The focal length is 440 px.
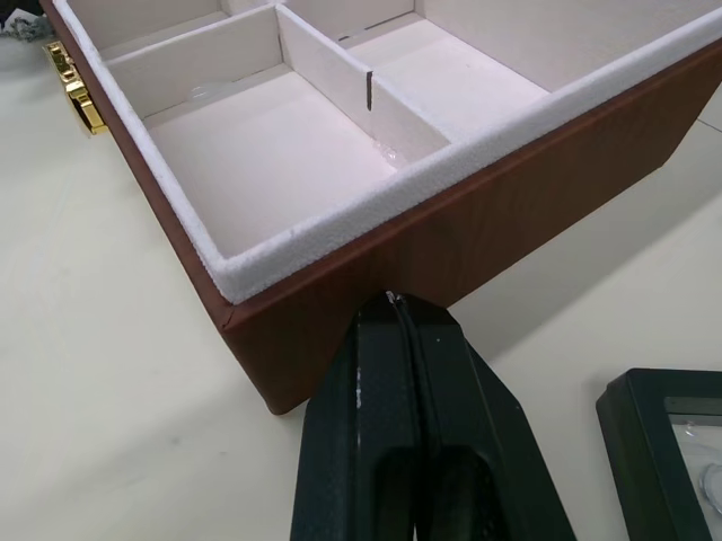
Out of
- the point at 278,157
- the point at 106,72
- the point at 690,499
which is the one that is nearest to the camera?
the point at 690,499

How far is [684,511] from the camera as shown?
0.280 feet

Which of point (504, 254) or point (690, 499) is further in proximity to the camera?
point (504, 254)

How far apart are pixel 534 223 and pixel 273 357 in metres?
0.083

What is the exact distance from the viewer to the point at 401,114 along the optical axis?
147 millimetres

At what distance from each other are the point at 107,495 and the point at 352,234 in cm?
8.6

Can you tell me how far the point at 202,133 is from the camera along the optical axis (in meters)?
0.177

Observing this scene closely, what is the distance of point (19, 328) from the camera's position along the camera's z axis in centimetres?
13.2

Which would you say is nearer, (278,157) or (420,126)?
(420,126)

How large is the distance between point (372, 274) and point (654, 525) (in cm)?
7.7

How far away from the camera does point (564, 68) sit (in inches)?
7.14

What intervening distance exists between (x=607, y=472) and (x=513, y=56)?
0.172 m

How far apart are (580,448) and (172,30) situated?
0.822ft

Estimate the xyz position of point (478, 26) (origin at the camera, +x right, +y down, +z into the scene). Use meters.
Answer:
(0.056, -0.114, 0.203)

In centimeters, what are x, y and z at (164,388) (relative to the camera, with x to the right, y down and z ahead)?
(-5.3, 3.2, 12.0)

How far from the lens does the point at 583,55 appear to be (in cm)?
17.3

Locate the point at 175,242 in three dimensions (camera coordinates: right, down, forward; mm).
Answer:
(-37, -6, 89)

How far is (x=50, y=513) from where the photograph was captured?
102mm

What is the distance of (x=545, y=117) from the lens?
0.097 meters

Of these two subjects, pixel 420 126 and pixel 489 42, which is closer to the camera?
pixel 420 126

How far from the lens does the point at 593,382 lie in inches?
4.60

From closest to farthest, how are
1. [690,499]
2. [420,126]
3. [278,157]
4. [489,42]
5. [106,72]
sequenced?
1. [690,499]
2. [106,72]
3. [420,126]
4. [278,157]
5. [489,42]
